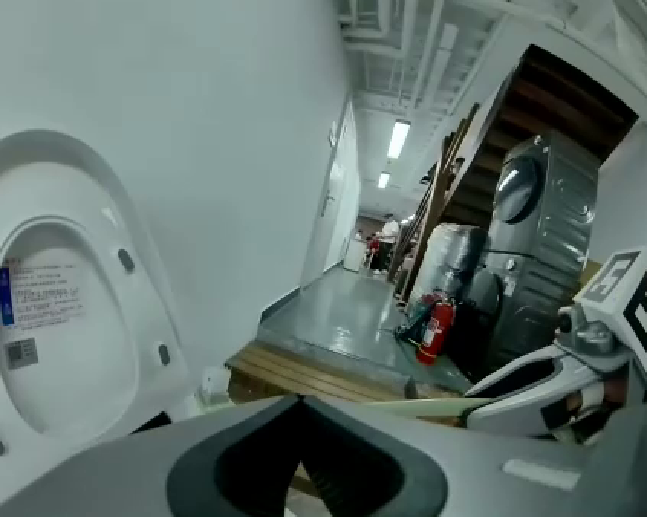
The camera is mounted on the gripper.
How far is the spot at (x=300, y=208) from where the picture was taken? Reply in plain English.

Depth: 1.5 m.

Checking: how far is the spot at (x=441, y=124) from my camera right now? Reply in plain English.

That's 2.4 m.

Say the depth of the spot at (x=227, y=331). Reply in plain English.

It's about 1.0 m away.

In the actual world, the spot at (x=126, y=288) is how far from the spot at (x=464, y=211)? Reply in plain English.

~3.1 m

